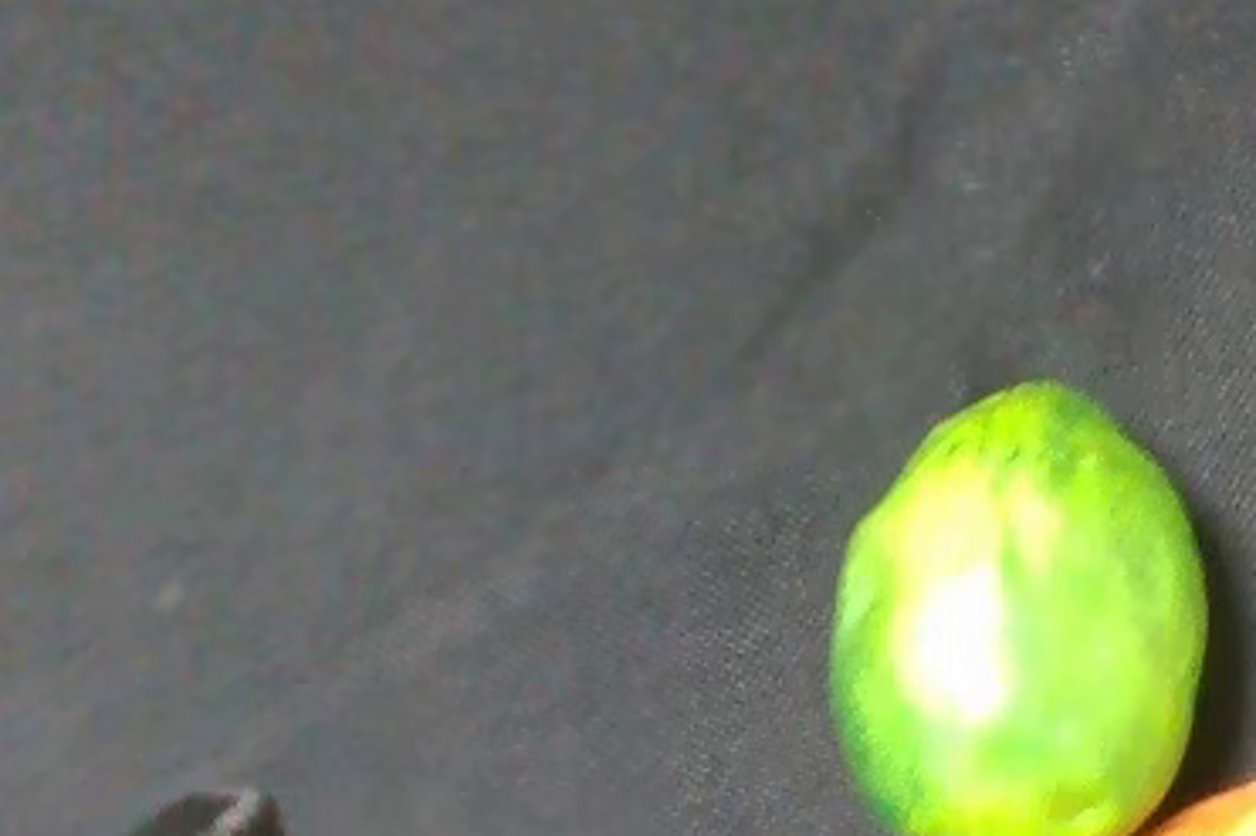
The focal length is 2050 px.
the lime at <1020, 641> grasp width: 2.7 inches.
